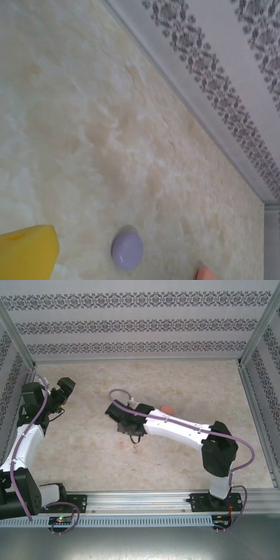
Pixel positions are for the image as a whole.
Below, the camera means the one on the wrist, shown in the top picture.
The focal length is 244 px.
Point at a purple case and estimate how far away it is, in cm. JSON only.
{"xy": [127, 248], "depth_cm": 32.6}
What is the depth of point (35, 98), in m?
0.28
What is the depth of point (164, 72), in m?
0.51
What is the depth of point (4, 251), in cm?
7.0
